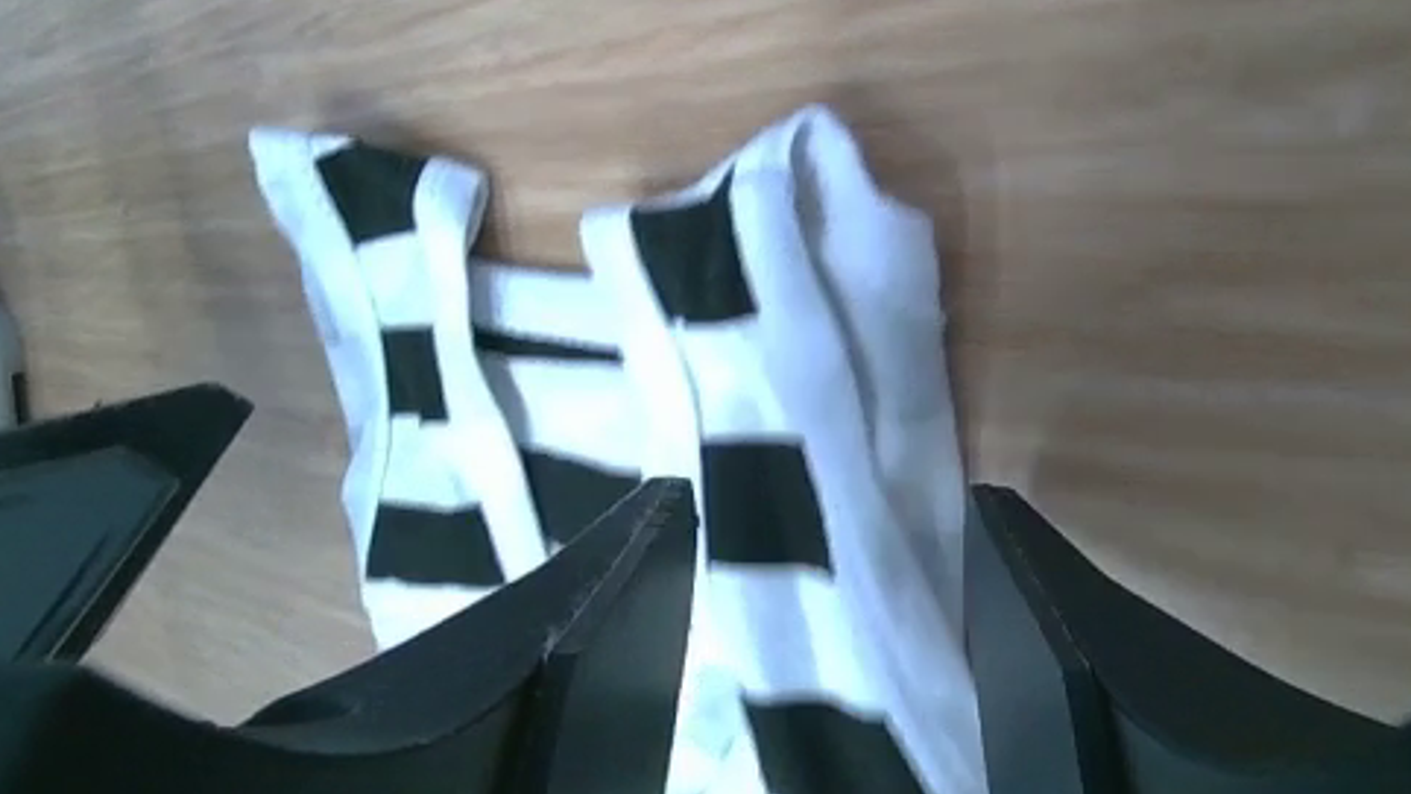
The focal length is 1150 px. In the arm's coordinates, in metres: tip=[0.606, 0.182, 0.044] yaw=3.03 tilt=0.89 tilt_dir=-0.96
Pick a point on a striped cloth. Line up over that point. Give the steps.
Striped cloth: pixel (745, 338)
Going straight down, the gripper lands at: (847, 487)
Error right in the image ≈ -0.018 m
Error up in the image ≈ 0.018 m
Image right, in the arm's axes = (cos(yaw), sin(yaw)) = (cos(3.03), sin(3.03)) = (-0.994, 0.111)
Image up, in the arm's axes = (-sin(yaw), cos(yaw)) = (-0.111, -0.994)
Move = error right × image right + error up × image up = -0.018 × (-0.994, 0.111) + 0.018 × (-0.111, -0.994) = (0.016, -0.020) m
Target = tip + move = (0.606, 0.182) + (0.016, -0.020) = (0.622, 0.162) m
Distance to move = √(0.016² + (-0.020)²) = 0.026 m
Lined up before the move (within 0.02 m)? 0.026 ≥ 0.02, so no
